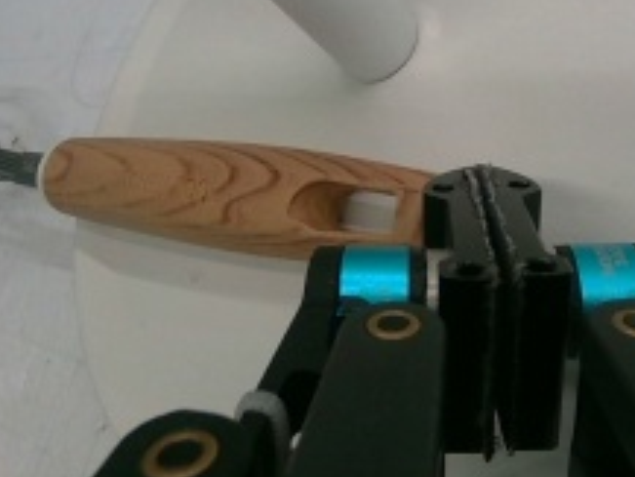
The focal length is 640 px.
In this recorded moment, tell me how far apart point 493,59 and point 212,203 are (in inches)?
2.55

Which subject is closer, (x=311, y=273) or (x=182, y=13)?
(x=311, y=273)

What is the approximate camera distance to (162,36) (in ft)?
0.666

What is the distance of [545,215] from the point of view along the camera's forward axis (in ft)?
0.338

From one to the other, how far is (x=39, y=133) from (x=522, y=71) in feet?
0.654

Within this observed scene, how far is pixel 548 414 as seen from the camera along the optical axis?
2.91 inches

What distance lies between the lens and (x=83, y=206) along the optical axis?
0.533 feet

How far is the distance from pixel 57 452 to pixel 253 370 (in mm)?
80

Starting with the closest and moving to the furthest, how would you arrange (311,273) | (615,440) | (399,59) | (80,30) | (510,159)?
1. (615,440)
2. (311,273)
3. (510,159)
4. (399,59)
5. (80,30)

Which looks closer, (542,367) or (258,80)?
(542,367)

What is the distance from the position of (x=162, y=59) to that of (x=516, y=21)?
116 millimetres

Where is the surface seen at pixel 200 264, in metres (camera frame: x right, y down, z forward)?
(-0.026, 0.006, 0.154)

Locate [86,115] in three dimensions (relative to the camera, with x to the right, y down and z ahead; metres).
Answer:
(-0.081, -0.044, 0.238)

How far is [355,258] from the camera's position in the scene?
0.280 feet

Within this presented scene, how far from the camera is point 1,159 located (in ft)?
0.854

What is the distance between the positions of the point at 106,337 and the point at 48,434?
0.134 feet

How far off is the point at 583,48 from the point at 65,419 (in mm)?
159

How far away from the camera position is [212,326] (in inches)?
5.69

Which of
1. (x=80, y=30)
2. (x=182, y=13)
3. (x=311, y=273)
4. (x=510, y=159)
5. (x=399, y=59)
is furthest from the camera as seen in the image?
(x=80, y=30)

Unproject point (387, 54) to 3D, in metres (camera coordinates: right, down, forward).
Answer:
(0.015, -0.039, 0.131)

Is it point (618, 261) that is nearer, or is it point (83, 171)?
point (618, 261)

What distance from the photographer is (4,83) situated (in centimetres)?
29.4

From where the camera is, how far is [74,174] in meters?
0.161
